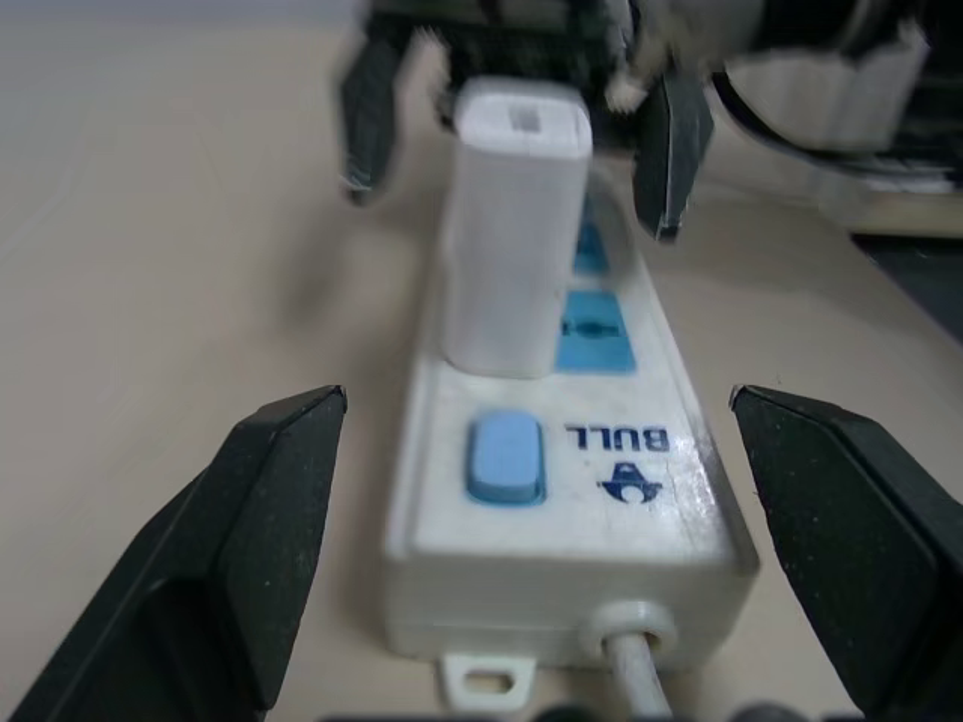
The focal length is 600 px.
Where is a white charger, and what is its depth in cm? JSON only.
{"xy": [566, 527], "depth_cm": 9.7}
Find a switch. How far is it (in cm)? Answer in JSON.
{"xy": [506, 458], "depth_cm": 10.4}
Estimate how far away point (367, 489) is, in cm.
14.0
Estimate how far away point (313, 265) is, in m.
0.210
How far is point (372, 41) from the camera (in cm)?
16.2
